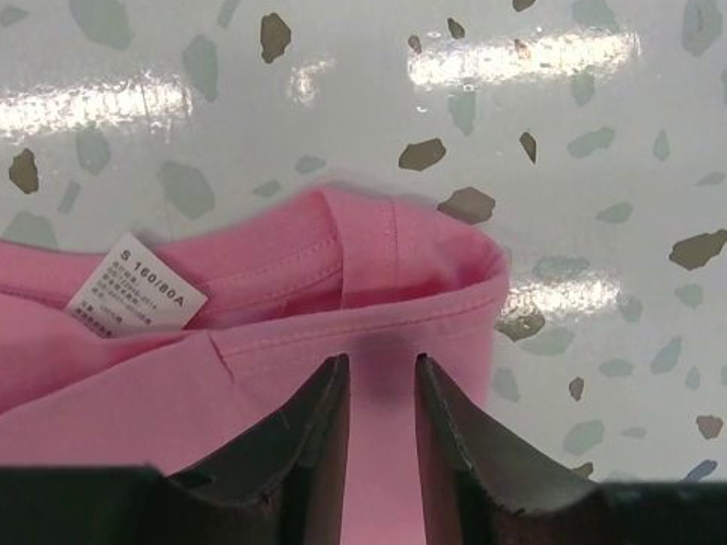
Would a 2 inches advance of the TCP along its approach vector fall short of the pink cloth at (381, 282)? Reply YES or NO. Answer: NO
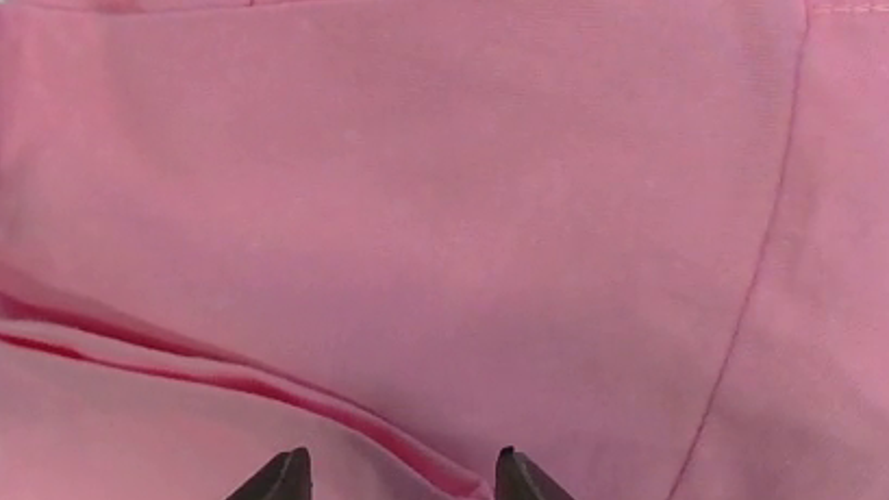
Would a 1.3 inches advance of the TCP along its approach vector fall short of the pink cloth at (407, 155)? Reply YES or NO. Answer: YES
